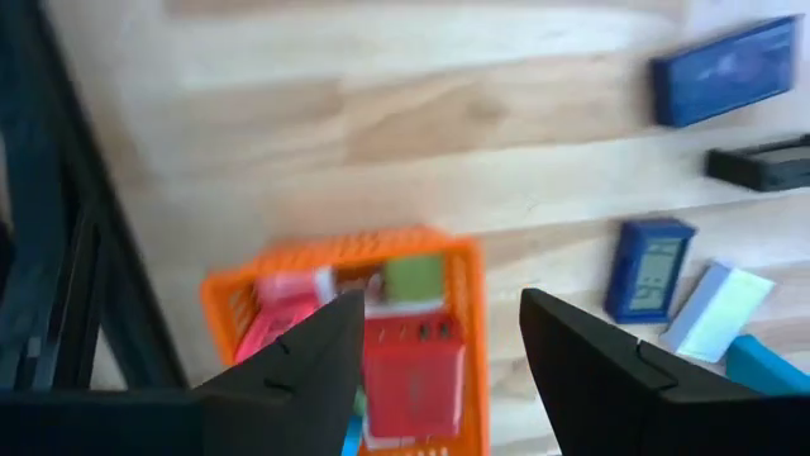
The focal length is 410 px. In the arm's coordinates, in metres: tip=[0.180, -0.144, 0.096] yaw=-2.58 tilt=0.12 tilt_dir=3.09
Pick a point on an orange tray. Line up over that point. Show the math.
Orange tray: pixel (294, 257)
Where the gripper would land: (409, 187)
Gap right in the image ≈ -0.055 m
Gap up in the image ≈ -0.024 m
Image right, in the arm's axes = (cos(yaw), sin(yaw)) = (cos(-2.58), sin(-2.58)) = (-0.846, -0.533)
Image up, in the arm's axes = (-sin(yaw), cos(yaw)) = (0.533, -0.846)
Move = gap right × image right + gap up × image up = -0.055 × (-0.846, -0.533) + (-0.024) × (0.533, -0.846) = (0.034, 0.050) m
Goal = tip + move = (0.180, -0.144) + (0.034, 0.050) = (0.214, -0.094) m
Distance to move = √(0.034² + 0.050²) = 0.060 m
Lined up already (within 0.02 m)? 0.060 ≥ 0.02, so no
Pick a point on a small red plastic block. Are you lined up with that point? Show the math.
Small red plastic block: pixel (414, 343)
Where the gripper would land: (409, 187)
Gap right in the image ≈ -0.004 m
Gap up in the image ≈ -0.051 m
Image right, in the arm's axes = (cos(yaw), sin(yaw)) = (cos(-2.58), sin(-2.58)) = (-0.846, -0.533)
Image up, in the arm's axes = (-sin(yaw), cos(yaw)) = (0.533, -0.846)
Move = gap right × image right + gap up × image up = -0.004 × (-0.846, -0.533) + (-0.051) × (0.533, -0.846) = (-0.024, 0.045) m
Goal = tip + move = (0.180, -0.144) + (-0.024, 0.045) = (0.156, -0.099) m
Distance to move = √((-0.024)² + 0.045²) = 0.051 m
Lined up (within 0.02 m)? 0.051 ≥ 0.02, so no
